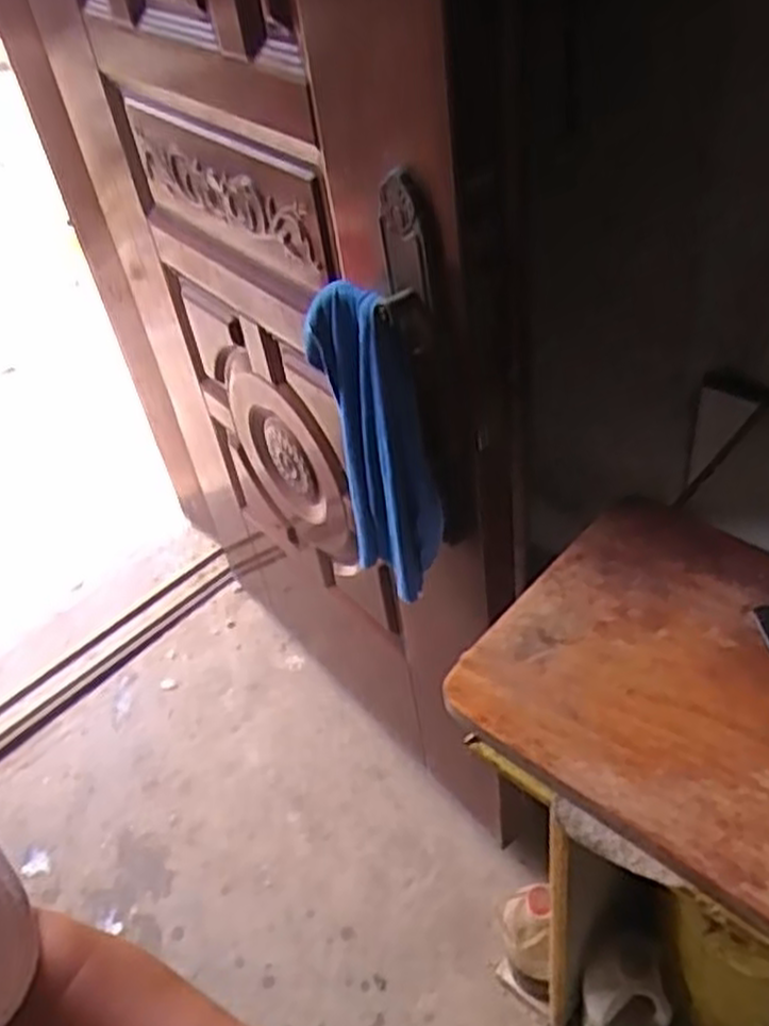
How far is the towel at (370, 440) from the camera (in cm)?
90.1
